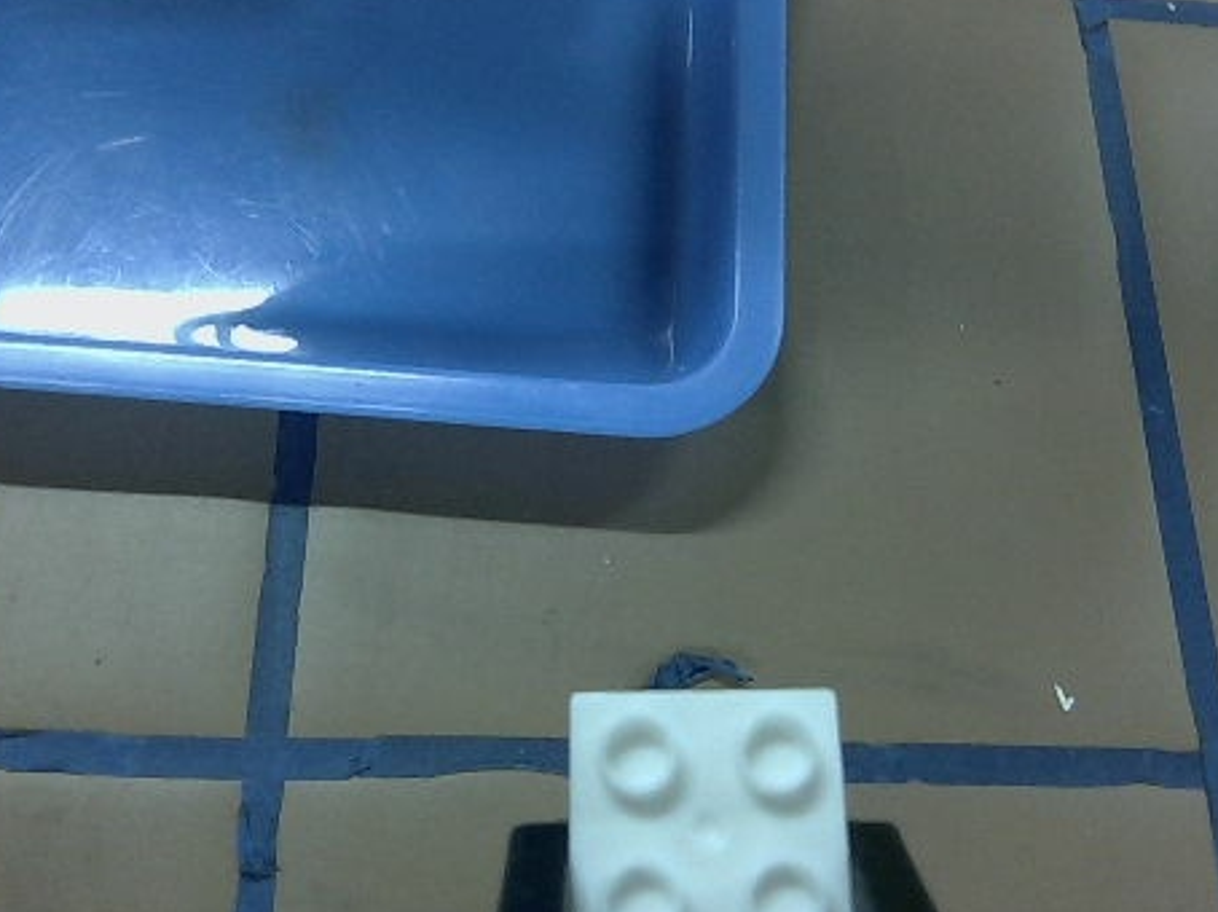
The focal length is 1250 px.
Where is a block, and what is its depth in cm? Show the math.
Position in the image: (709, 854)
Opposite edges: (570, 834), (846, 834)
Size in the image = 846 − 570 = 276 px
Real size ≈ 3.2 cm
Distance = focal length × real size / size in the image = 1250 × 3.2 / 276 = 14.5 cm
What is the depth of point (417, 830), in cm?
29.8
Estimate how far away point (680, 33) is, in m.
0.386
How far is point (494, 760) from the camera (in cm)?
30.5
